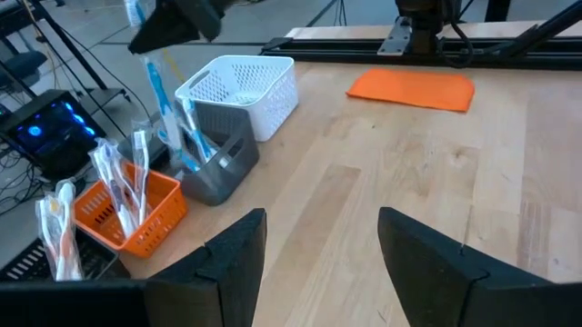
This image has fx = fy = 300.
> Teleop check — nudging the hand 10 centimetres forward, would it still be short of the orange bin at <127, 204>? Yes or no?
Yes.
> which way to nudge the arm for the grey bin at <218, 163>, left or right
Left.
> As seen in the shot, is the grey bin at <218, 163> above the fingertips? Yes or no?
Yes.
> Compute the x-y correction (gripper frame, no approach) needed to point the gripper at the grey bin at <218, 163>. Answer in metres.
Left 0.113 metres, down 0.078 metres.
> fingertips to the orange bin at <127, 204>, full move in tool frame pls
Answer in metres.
Left 0.246 metres, down 0.137 metres, forward 0.274 metres.
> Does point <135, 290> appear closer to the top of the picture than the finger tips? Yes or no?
No.
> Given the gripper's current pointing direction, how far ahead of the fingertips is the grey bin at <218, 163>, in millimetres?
280 millimetres.
